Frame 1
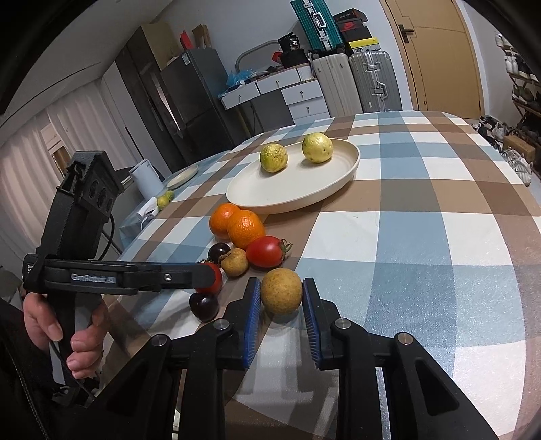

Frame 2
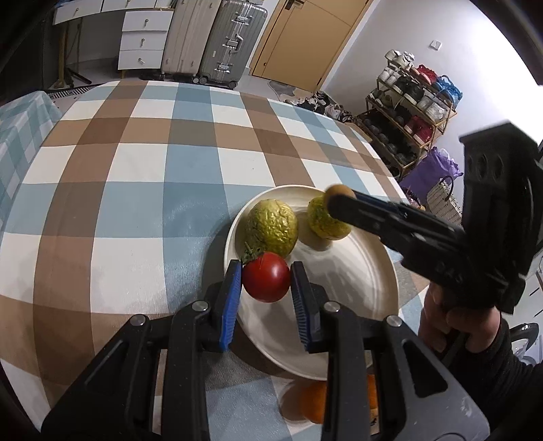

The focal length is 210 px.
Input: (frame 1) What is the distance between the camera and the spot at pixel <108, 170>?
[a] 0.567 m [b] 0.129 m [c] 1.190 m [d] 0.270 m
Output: [b] 0.129 m
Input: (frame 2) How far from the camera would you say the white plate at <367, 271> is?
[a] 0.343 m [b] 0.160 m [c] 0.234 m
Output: [c] 0.234 m
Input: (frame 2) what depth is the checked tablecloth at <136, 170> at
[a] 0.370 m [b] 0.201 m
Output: [b] 0.201 m
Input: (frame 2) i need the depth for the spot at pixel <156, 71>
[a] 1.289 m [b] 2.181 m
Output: [a] 1.289 m
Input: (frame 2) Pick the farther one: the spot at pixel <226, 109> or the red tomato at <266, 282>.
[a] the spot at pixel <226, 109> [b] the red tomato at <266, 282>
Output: [a] the spot at pixel <226, 109>
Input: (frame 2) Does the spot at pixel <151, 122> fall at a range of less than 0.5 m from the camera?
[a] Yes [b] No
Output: [a] Yes
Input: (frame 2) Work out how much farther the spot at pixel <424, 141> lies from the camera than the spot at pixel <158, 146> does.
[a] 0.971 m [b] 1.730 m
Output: [a] 0.971 m
